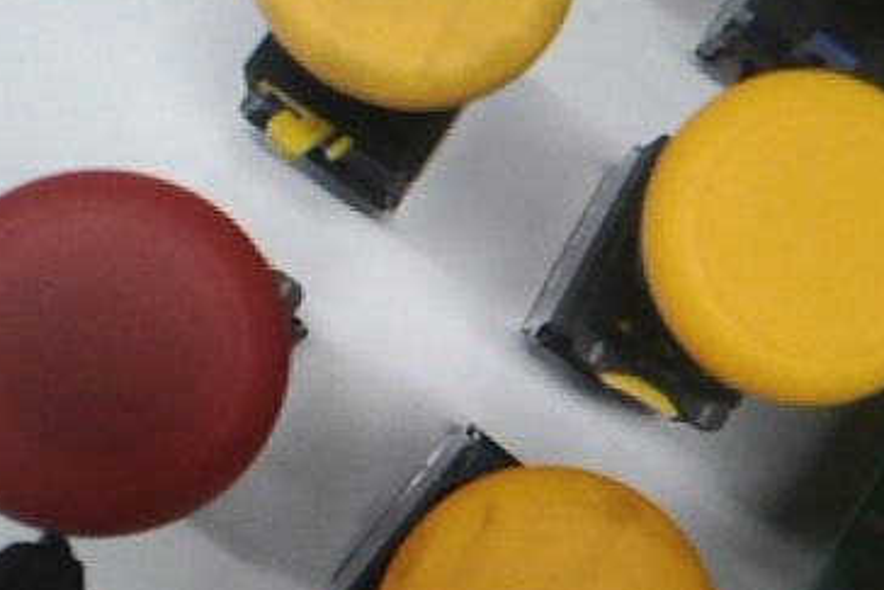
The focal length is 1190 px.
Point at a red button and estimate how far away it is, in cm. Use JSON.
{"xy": [95, 355], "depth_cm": 12.2}
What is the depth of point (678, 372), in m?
0.168
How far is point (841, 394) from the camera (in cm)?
13.5
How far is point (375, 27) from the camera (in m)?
0.129
